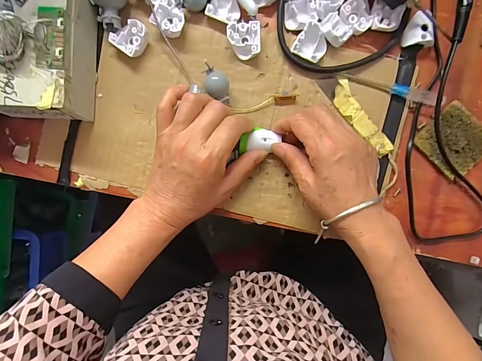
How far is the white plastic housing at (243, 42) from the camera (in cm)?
32.2
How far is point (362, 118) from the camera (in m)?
0.326
